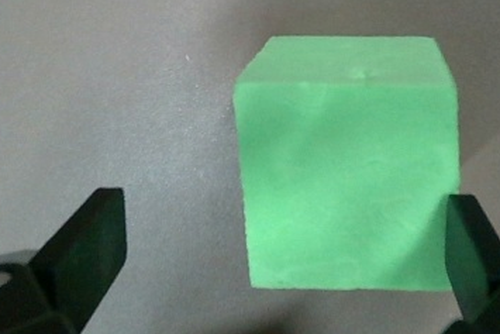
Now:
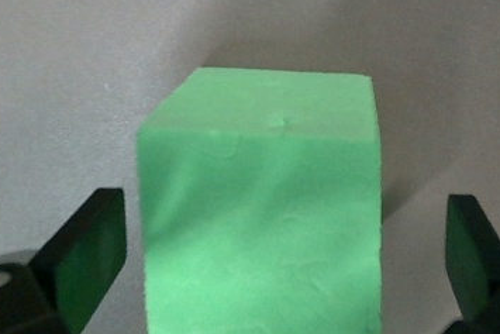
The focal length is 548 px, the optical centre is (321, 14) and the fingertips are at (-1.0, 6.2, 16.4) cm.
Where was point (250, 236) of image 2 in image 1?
[339, 178]
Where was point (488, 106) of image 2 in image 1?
out of view
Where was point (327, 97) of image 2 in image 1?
[399, 55]
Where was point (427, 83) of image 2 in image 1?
[488, 42]
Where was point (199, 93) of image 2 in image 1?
[280, 56]
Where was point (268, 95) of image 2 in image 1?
[344, 54]
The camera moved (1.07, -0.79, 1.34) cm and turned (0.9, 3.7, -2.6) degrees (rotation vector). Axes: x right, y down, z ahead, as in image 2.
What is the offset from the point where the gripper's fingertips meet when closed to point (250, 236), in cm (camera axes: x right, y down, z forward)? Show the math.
Same point in image 1: (339, 178)
Lens distortion: small
Corrected for the turn = (339, 178) rotated by (-0.9, -3.7, 2.6) degrees = (296, 187)
Disparity in y = 187 − 236 = -49 px
Pixels from centre = 187 − 14 = 173 px
Depth = (focal length × move down − pixels from centre × move ahead) / disparity = (548 × (-0.79) − 173 × 1.34) / (-49) = (-432.92 − 231.82) / (-49) = -664.74 / (-49) = 13.6 cm
Right of the camera = (x − centre x) × depth / focal length = (250 − 321) × 13.6 / 548 = -1.8 cm
Down from the camera = (y − centre y) × depth / focal length = (236 − 14) × 13.6 / 548 = 5.5 cm
From the fingertips = (right, down, depth) − fingertips = (-1.8, 5.5, 13.6) − (-1.0, 6.2, 16.4) = (-0.8, -0.7, -2.8) cm
Would the fingertips close on that exact spot? maybe
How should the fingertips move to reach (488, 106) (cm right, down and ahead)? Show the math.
Same point in image 1: out of view, so can't triangulate
Depth ≈ 18.8 cm
Right of the camera = (x − centre x) × depth / focal length = (488 − 321) × 18.8 / 548 = 5.7 cm
Down from the camera = (y − centre y) × depth / focal length = (106 − 14) × 18.8 / 548 = 3.2 cm
From the fingertips = (right, down, depth) − fingertips = (5.7, 3.2, 18.8) − (-1.0, 6.2, 16.4) = (6.7, -3.0, 2.4) cm
Would the fingertips close on that exact spot? no
